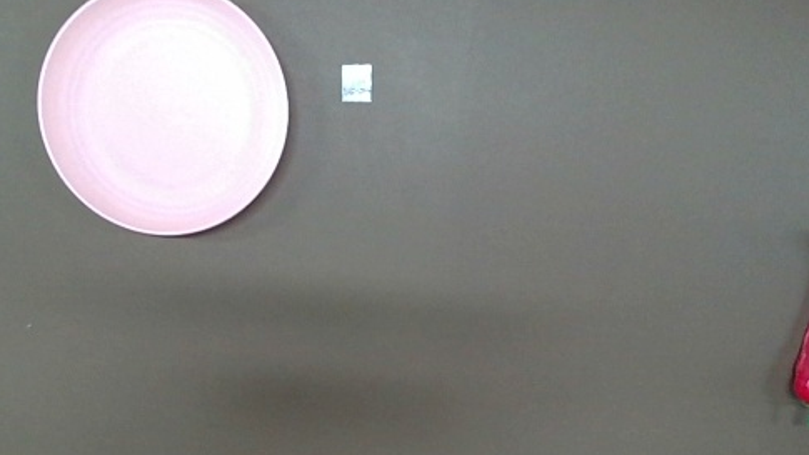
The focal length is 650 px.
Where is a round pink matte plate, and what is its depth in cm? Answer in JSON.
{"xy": [162, 90], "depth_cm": 52.5}
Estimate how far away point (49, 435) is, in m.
0.57
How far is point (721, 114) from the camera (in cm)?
53.2
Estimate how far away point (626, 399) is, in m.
0.57
